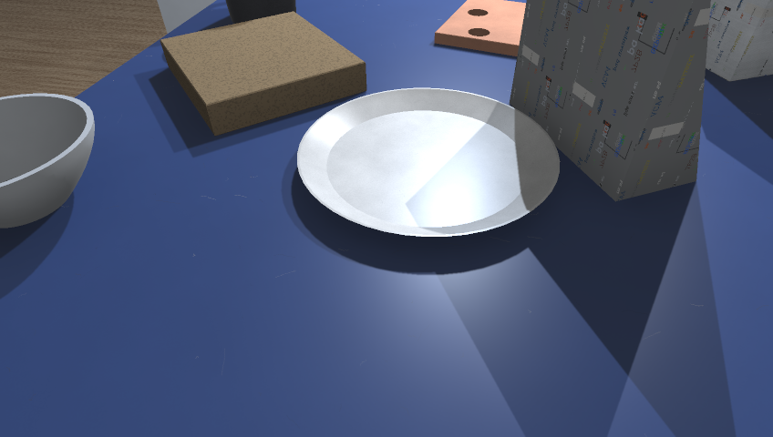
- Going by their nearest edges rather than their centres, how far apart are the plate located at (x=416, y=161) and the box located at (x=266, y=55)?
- 2.9 cm
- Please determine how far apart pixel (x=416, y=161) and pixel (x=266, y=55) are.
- 17.7 cm
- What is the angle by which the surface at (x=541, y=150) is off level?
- 30°
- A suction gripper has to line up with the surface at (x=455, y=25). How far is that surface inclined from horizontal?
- 0°
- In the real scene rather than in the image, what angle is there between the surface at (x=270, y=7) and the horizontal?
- 86°
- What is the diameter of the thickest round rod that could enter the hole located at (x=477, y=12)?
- 2.2 cm
